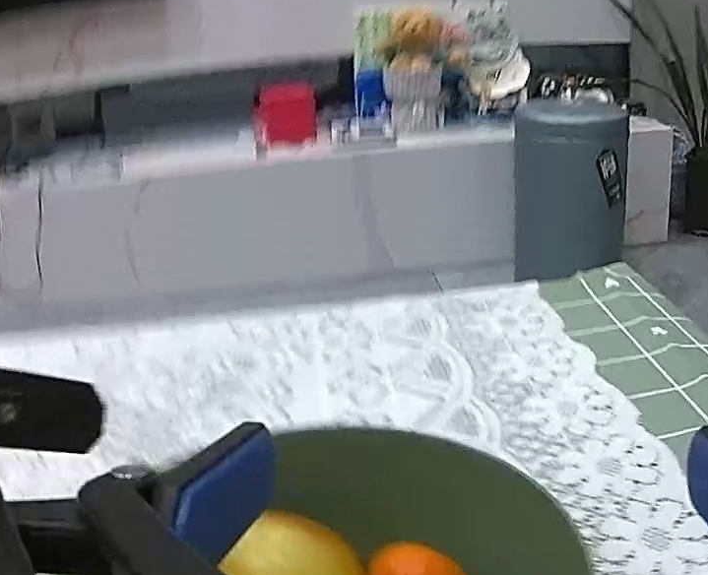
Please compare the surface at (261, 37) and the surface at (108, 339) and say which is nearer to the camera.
the surface at (108, 339)
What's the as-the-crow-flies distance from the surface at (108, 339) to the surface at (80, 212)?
1.1 m
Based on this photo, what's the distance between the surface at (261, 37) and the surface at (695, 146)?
1.2 m
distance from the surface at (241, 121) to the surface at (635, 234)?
1.1 m
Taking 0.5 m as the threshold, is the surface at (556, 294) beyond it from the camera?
yes
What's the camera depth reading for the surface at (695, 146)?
1.8 m
